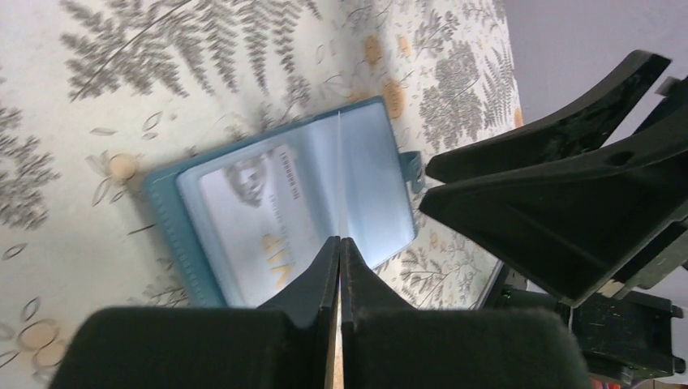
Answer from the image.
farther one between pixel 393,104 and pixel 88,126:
Pixel 393,104
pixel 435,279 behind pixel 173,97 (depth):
16.8 centimetres
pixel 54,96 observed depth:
11.5 centimetres
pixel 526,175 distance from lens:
14.7 centimetres
